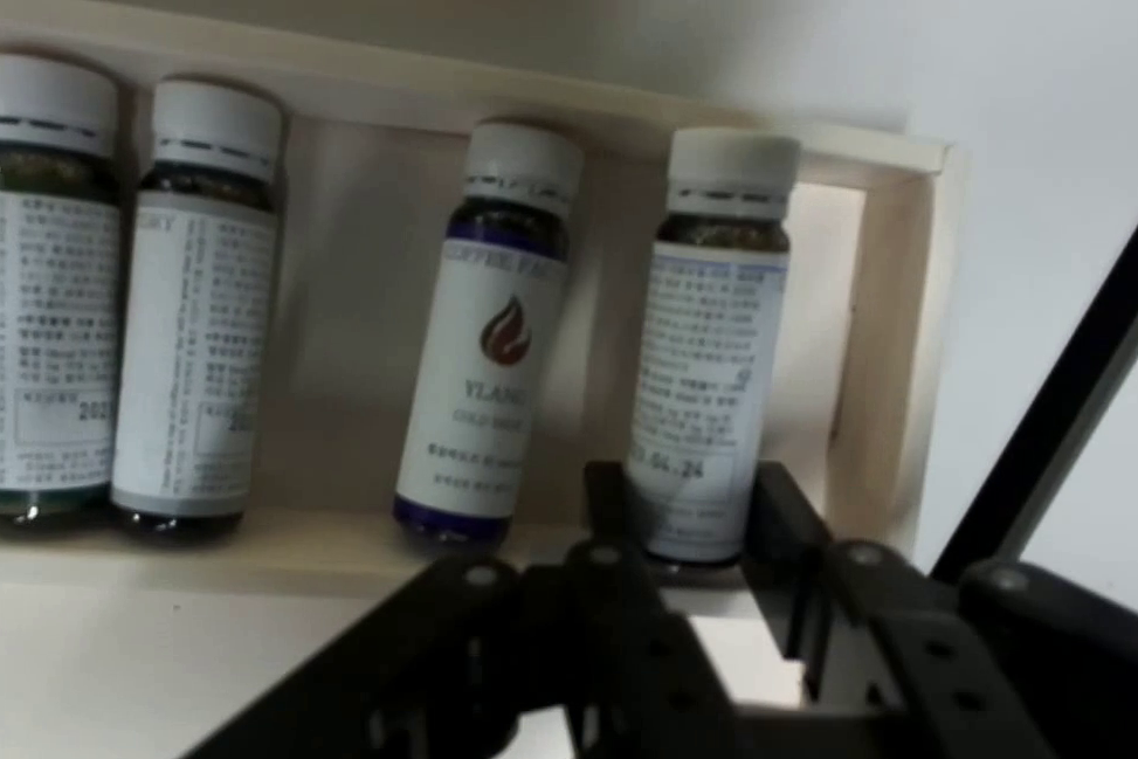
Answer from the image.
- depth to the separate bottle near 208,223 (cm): 14.3
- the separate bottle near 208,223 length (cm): 7.8
